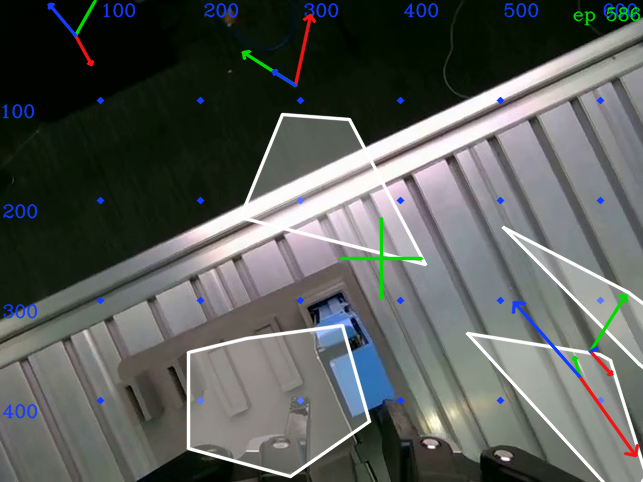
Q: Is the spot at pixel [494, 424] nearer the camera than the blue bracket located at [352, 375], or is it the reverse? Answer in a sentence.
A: Of the spot at pixel [494, 424] and the blue bracket located at [352, 375], the shallower in depth is the blue bracket located at [352, 375].
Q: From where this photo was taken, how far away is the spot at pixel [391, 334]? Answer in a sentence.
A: By my estimate, the spot at pixel [391, 334] is 33.2 centimetres from the camera.
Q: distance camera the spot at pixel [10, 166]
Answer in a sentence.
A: From the lens, the spot at pixel [10, 166] is about 114.6 centimetres away.
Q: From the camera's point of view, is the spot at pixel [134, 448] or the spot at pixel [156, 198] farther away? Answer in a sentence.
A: Of the two, the spot at pixel [156, 198] and the spot at pixel [134, 448], the farther is the spot at pixel [156, 198].
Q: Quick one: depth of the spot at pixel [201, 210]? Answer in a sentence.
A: From the lens, the spot at pixel [201, 210] is about 113.8 centimetres away.
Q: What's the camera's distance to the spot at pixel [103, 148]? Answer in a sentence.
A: By my estimate, the spot at pixel [103, 148] is 114.7 centimetres from the camera.
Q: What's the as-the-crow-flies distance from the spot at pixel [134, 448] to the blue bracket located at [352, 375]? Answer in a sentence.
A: Between the spot at pixel [134, 448] and the blue bracket located at [352, 375], the distance is 25.3 centimetres.
